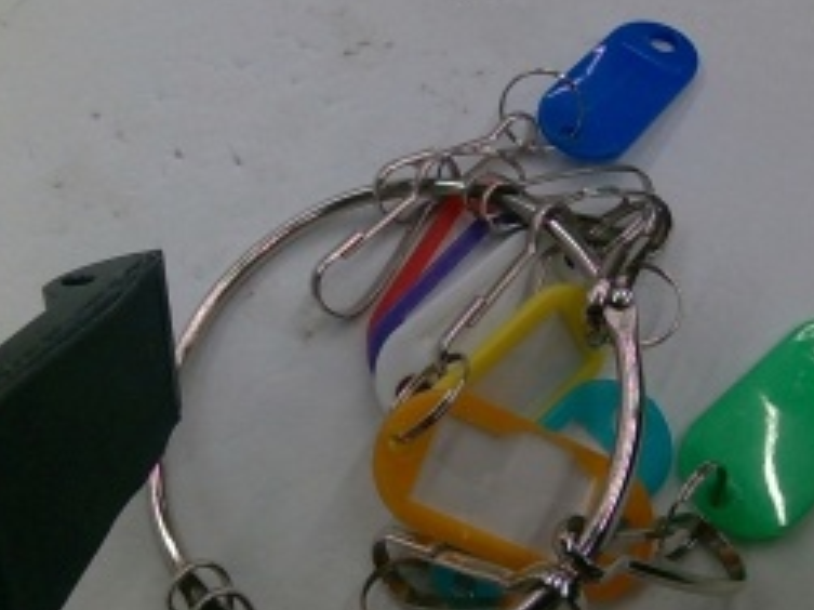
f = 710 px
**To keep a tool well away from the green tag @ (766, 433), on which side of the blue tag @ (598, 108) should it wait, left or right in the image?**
left

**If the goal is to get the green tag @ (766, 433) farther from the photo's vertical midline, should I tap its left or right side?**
left

